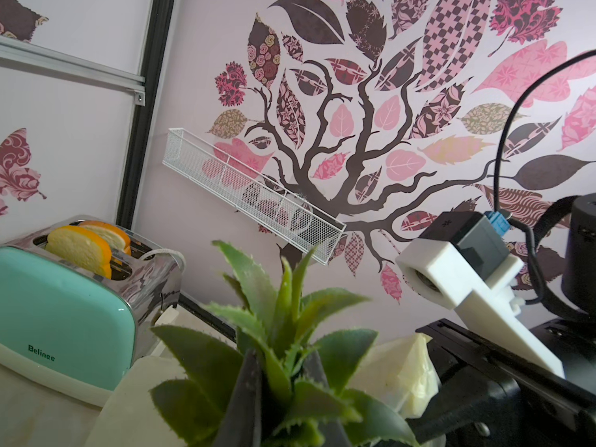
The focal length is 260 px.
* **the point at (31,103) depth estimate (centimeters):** 42.5
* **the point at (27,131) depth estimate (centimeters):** 43.6
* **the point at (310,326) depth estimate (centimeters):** 9.3
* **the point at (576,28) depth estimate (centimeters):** 41.0
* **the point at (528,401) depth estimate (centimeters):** 14.5
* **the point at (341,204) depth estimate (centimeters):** 55.8
